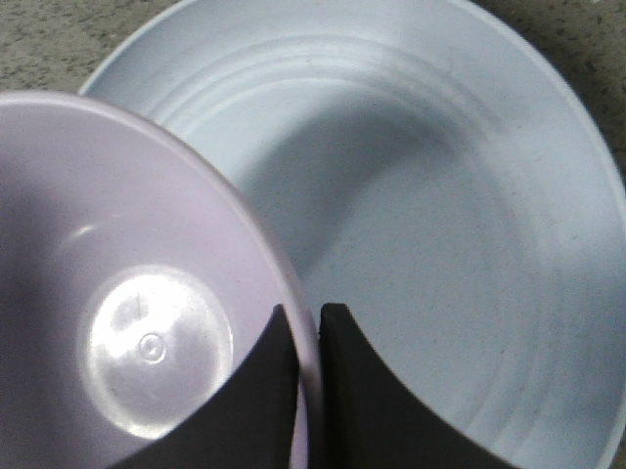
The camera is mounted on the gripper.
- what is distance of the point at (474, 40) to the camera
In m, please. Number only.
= 0.143
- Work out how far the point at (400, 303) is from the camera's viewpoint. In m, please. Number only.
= 0.163
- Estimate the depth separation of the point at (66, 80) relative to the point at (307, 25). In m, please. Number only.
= 0.054
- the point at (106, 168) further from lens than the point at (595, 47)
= no
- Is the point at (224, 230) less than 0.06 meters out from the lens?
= no
